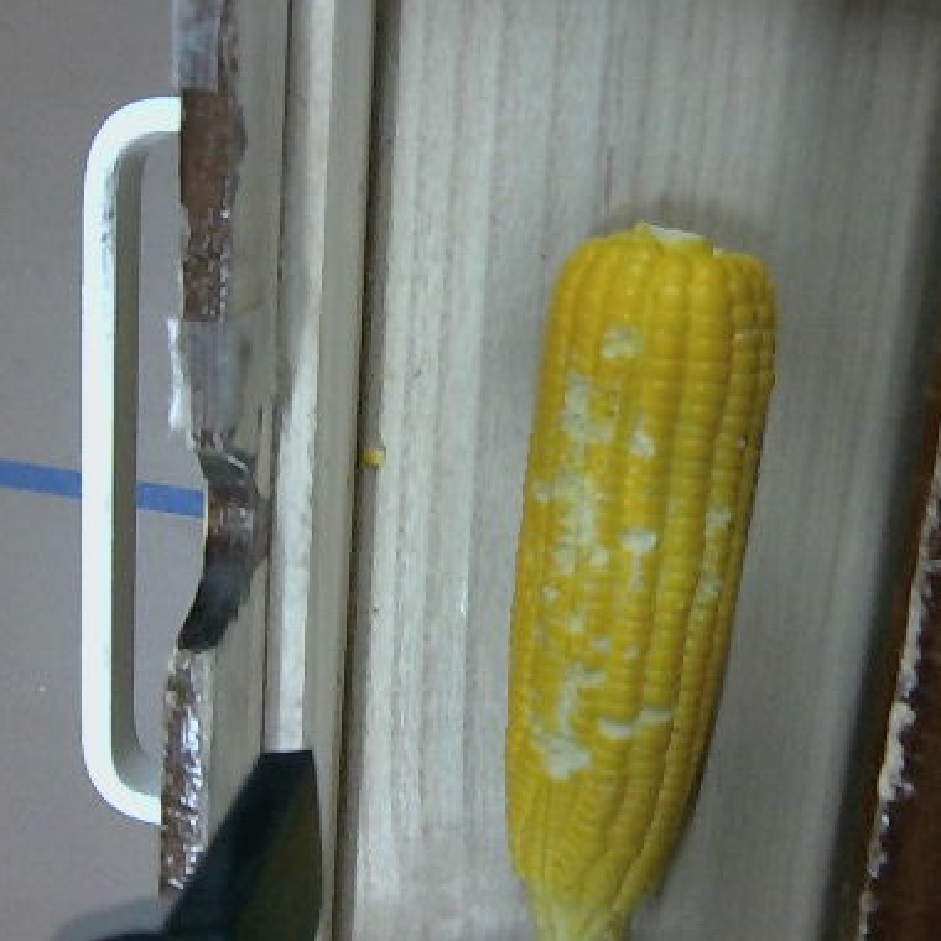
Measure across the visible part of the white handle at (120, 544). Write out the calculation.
Physical span ≈ 16.1 cm
Edge pixels: (113, 804), (133, 101)
Span in pixels = √((133 − 113)² + (804 − 101)²) = 703 px
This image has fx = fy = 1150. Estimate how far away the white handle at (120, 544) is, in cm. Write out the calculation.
Depth = focal length × physical span / span in pixels = 1150 × 16.1 / 703 = 26.3 cm
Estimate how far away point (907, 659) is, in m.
0.20
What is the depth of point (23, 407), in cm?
40.9
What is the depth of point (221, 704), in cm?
22.9
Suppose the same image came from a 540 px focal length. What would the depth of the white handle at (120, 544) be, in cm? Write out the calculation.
Depth = focal length × physical span / span in pixels = 540 × 16.1 / 703 = 12.4 cm
